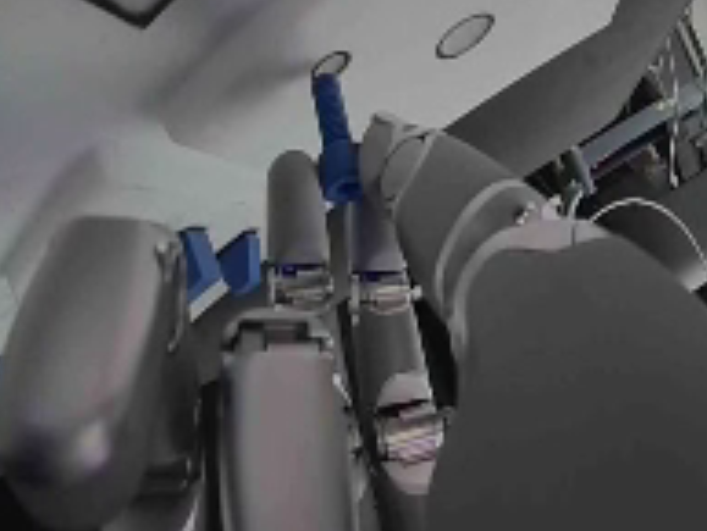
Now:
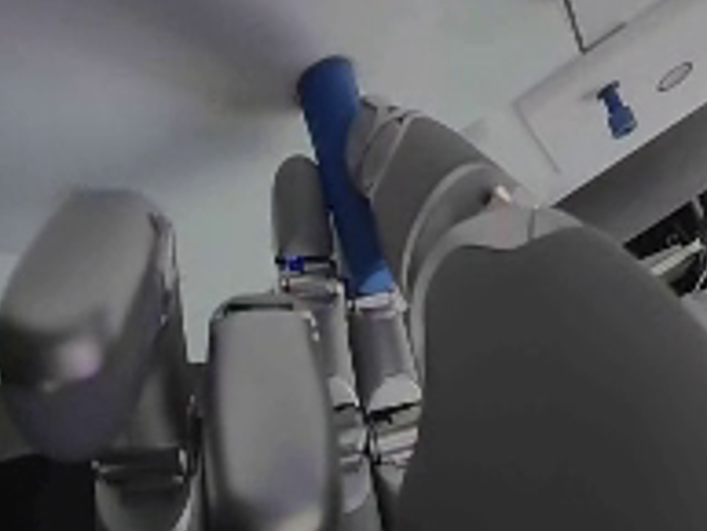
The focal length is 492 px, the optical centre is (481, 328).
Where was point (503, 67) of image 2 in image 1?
[79, 64]
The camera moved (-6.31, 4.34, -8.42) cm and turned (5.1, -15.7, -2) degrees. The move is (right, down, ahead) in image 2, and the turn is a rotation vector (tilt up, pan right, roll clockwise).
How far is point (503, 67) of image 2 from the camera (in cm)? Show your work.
Same point in image 1: (79, 64)
Lens distortion: too large to triangulate
Estimated depth ≈ 17.8 cm
